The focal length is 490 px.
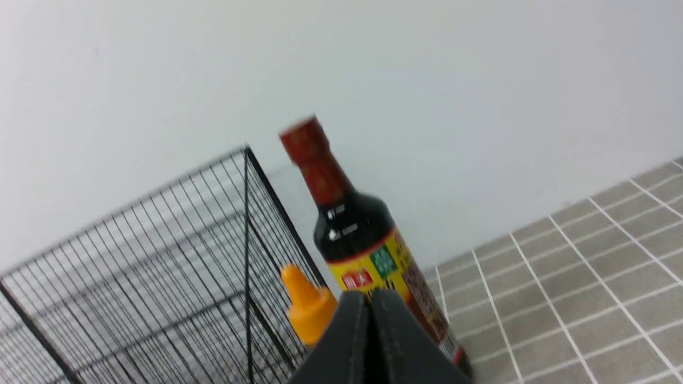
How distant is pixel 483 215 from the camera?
59.3 cm

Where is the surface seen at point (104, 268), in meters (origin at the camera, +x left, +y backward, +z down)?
(0.307, -0.647, 0.100)

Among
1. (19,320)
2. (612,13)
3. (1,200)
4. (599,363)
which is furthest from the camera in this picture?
(19,320)

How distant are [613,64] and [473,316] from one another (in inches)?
12.17

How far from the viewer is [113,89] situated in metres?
0.571

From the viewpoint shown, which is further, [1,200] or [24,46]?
[1,200]

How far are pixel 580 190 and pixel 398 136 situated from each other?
0.736 feet

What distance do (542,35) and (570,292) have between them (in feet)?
0.883

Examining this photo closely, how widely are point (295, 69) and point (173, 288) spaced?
0.327 m

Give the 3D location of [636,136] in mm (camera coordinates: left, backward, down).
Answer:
(-332, -550, -62)

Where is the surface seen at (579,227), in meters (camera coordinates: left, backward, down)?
(-0.258, -0.528, 0.039)

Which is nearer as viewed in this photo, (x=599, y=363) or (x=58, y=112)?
(x=599, y=363)

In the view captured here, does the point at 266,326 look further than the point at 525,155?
No

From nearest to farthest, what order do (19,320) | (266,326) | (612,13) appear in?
(266,326) → (612,13) → (19,320)

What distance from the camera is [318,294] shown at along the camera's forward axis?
0.308m

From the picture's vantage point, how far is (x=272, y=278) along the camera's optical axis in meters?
0.578

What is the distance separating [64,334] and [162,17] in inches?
17.83

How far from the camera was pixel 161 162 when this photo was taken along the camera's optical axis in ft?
1.955

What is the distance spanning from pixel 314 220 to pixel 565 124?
31.2 cm

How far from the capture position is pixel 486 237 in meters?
0.601

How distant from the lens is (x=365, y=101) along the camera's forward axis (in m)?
0.557

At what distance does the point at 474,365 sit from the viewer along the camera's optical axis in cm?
42.4

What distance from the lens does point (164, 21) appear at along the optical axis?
0.543m
